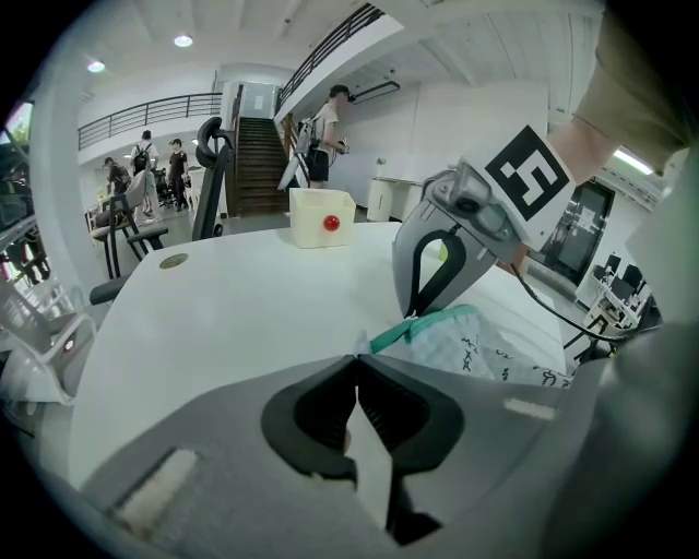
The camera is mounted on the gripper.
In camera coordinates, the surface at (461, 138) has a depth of 158.9 cm.
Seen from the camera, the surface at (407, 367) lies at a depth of 8.5 cm.
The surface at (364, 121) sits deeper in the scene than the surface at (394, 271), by 256.1 cm.
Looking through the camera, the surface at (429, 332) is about 14.0 cm away.
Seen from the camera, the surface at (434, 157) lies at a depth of 200.3 cm.
